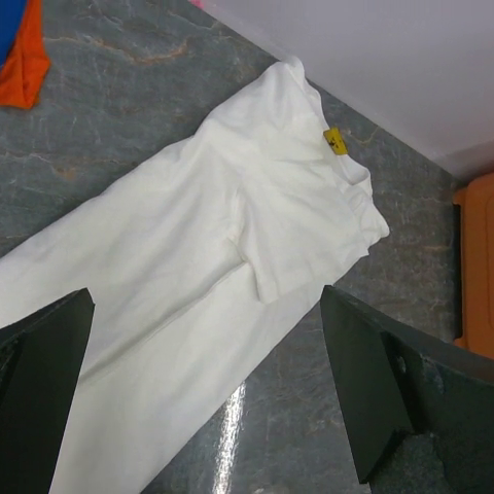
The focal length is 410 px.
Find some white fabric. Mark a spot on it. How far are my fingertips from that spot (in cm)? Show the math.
Where the fingertips would meet: pixel (205, 299), depth: about 14.9 cm
White fabric: pixel (202, 256), depth: about 43.0 cm
Ahead = object depth - fingertip depth = 43.0 - 14.9 = 28.1 cm
Right of the fingertips: about -0.6 cm
Down from the fingertips: about -1.0 cm
Straight-line distance = sqrt(ahead^2 + right^2 + down^2) = sqrt(28.1^2 + (-0.6)^2 + (-1.0)^2) = 28.1 cm
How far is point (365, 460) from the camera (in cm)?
10.8
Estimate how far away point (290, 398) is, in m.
0.469
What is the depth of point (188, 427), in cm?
39.3
